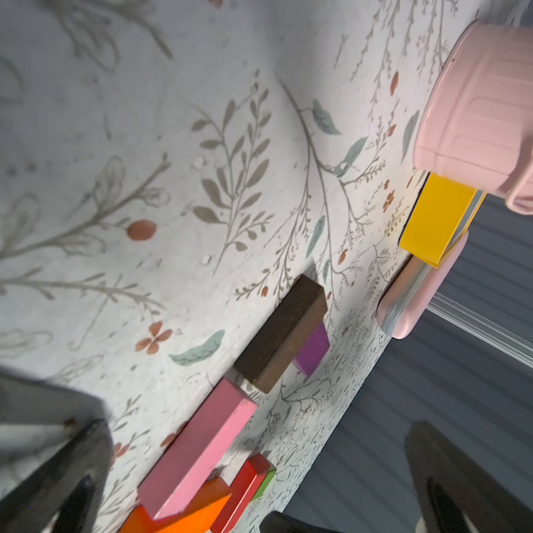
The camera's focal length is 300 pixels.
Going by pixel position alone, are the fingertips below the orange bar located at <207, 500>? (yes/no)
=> No.
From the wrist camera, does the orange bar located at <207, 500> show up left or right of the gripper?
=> Left, no doubt.
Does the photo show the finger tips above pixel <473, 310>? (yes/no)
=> No.
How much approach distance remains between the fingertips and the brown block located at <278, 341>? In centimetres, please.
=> Around 5.7 centimetres forward.
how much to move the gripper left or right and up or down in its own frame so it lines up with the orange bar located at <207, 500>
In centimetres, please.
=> It's 3.3 centimetres left and 11.5 centimetres down in the gripper's frame.
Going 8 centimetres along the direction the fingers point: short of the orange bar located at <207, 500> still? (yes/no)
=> no
